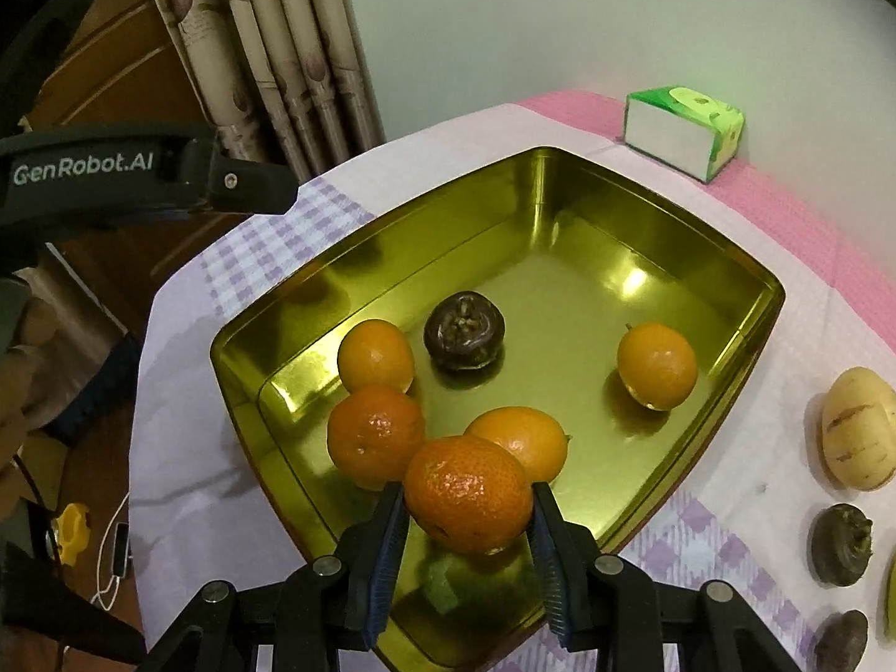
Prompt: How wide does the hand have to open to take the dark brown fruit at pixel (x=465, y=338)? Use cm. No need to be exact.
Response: 4

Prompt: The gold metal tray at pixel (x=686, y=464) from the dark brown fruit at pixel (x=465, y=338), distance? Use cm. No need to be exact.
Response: 10

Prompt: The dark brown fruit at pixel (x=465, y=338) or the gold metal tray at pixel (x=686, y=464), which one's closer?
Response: gold metal tray

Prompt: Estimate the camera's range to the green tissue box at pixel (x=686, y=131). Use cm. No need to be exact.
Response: 23

